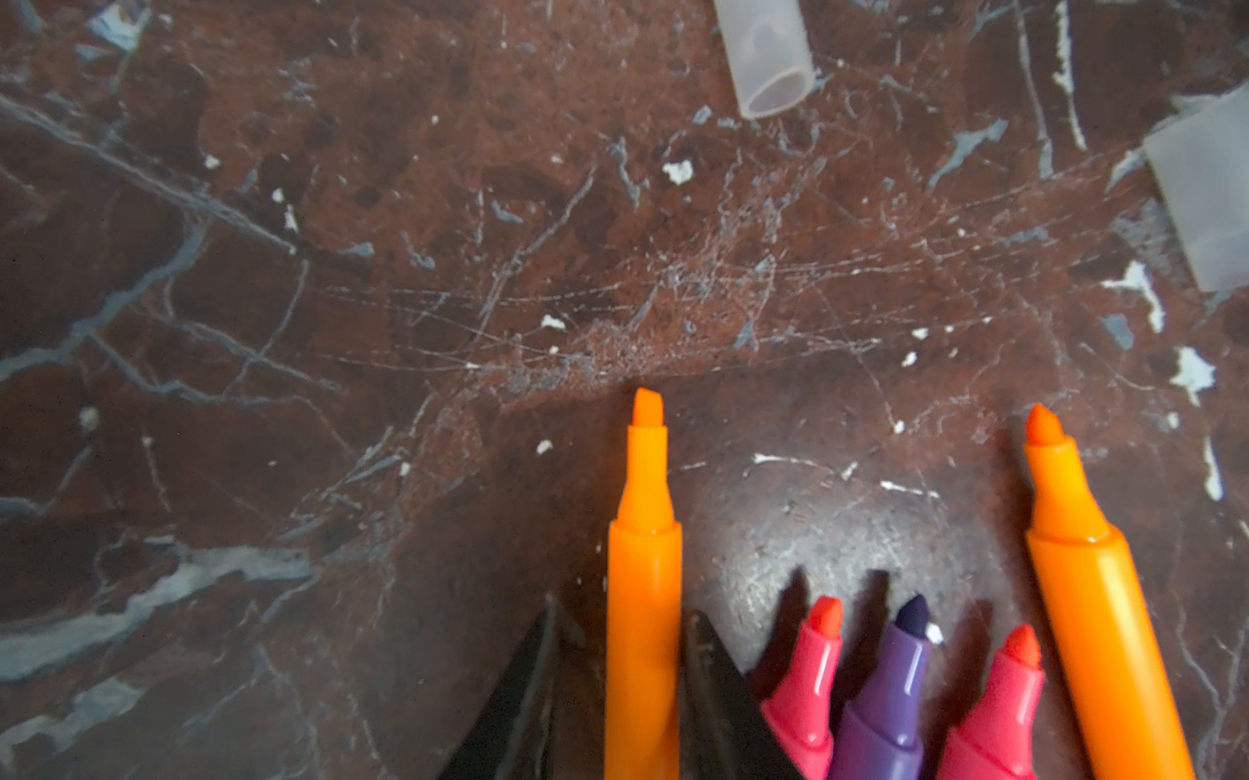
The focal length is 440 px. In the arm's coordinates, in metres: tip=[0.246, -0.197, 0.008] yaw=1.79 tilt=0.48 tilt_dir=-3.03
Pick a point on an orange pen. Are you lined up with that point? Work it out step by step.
Orange pen: at (644, 537)
Where the gripper would land: (622, 635)
Error right in the picture ≈ 0.004 m
Error up in the picture ≈ 0.023 m
Picture right, in the arm's axes = (cos(yaw), sin(yaw)) = (cos(1.79), sin(1.79)) = (-0.217, 0.976)
Picture up, in the arm's axes = (-sin(yaw), cos(yaw)) = (-0.976, -0.217)
Move = error right × picture right + error up × picture up = 0.004 × (-0.217, 0.976) + 0.023 × (-0.976, -0.217) = (-0.023, -0.001) m
Target = tip + move = (0.246, -0.197) + (-0.023, -0.001) = (0.223, -0.198) m
Length of the move = √((-0.023)² + (-0.001)²) = 0.023 m
Lined up (within 0.02 m)? 0.023 ≥ 0.02, so no
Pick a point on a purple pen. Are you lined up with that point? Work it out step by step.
Purple pen: at (878, 751)
Where the gripper would land: (622, 635)
Error right in the picture ≈ 0.052 m
Error up in the picture ≈ -0.020 m
Picture right, in the arm's axes = (cos(yaw), sin(yaw)) = (cos(1.79), sin(1.79)) = (-0.217, 0.976)
Picture up, in the arm's axes = (-sin(yaw), cos(yaw)) = (-0.976, -0.217)
Move = error right × picture right + error up × picture up = 0.052 × (-0.217, 0.976) + (-0.020) × (-0.976, -0.217) = (0.008, 0.055) m
Target = tip + move = (0.246, -0.197) + (0.008, 0.055) = (0.254, -0.142) m
Length of the move = √(0.008² + 0.055²) = 0.056 m
Lined up (within 0.02 m)? 0.056 ≥ 0.02, so no
